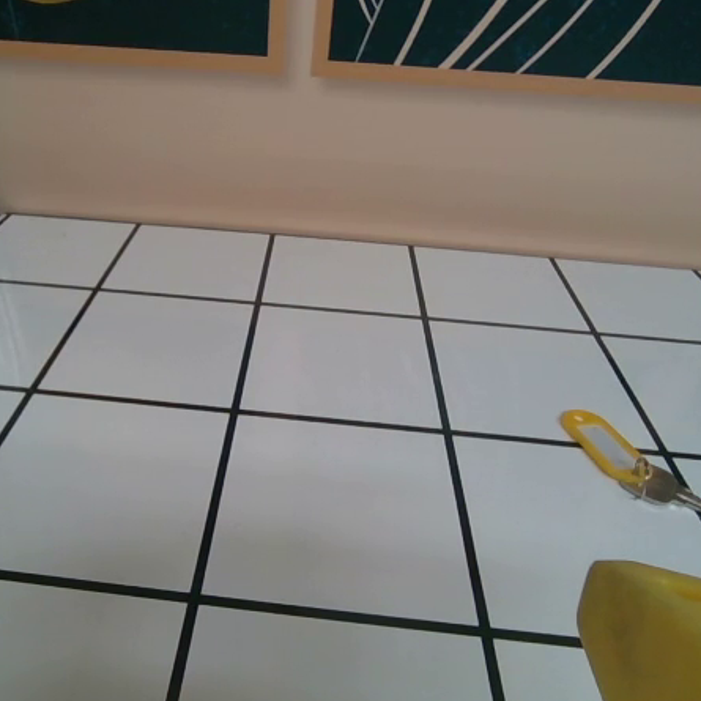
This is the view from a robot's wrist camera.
### Would the horizontal pixel coordinate of the centre be larger than that of the small silvery key seen at <657, 485>?
No.

### For someone facing the lens head-on, which arm, right or left, could reach the yellow plastic tag seen at <588, 429> without crossing their body?
Left.

